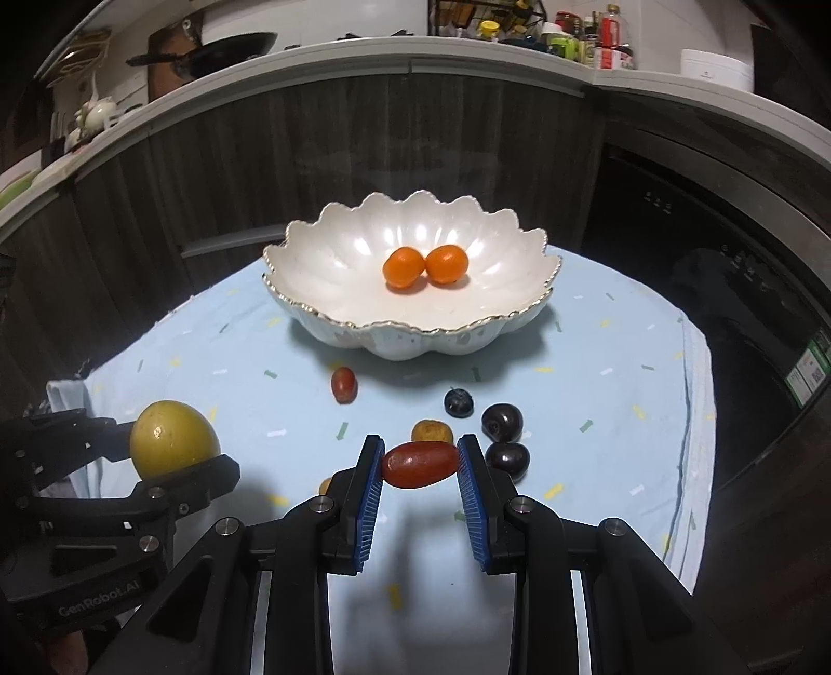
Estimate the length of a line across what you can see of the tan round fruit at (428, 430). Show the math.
Actual size ≈ 2.5 cm
Endpoints: (412, 429), (452, 432)
Apparent size = √((452 − 412)² + (432 − 429)²) = 40 px
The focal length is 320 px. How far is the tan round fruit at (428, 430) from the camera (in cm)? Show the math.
Depth = focal length × actual size ÷ apparent size = 320 × 2.5 ÷ 40 = 20.0 cm
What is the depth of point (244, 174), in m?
0.516
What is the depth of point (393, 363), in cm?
26.4
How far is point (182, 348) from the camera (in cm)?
27.2
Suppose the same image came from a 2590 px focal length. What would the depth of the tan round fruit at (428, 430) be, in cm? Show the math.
Depth = focal length × actual size ÷ apparent size = 2590 × 2.5 ÷ 40 = 161.9 cm
